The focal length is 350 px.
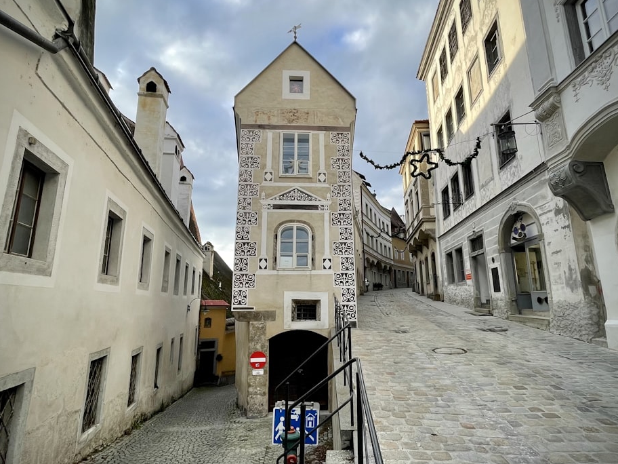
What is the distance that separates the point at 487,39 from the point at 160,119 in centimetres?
1272

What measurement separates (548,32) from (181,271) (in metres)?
15.0

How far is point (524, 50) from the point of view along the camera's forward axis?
1105 cm

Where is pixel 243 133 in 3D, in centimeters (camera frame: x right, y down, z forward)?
(-241, -360, 1278)

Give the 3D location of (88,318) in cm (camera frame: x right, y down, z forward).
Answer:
(-401, 157, 620)

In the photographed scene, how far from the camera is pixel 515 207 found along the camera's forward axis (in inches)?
455

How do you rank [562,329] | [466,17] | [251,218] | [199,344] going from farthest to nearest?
1. [199,344]
2. [466,17]
3. [251,218]
4. [562,329]

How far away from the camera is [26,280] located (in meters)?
4.50

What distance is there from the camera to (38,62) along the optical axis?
15.2ft

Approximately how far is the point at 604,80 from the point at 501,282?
747cm

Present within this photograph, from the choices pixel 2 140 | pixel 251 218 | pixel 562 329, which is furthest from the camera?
pixel 251 218

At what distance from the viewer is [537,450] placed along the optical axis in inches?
147

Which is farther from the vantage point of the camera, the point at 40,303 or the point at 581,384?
the point at 581,384

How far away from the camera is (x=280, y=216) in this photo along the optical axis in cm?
1200

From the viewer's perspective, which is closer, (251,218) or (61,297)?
(61,297)

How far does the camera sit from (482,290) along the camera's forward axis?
1529 cm

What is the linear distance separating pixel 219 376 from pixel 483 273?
18.1 meters

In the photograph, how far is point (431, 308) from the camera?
16432 mm

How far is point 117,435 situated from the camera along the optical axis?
24.5 feet

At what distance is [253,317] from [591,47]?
435 inches

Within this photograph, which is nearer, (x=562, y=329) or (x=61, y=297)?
(x=61, y=297)

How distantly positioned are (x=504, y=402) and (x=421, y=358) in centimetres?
235

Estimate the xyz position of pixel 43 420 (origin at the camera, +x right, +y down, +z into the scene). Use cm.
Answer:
(-380, 269, 483)
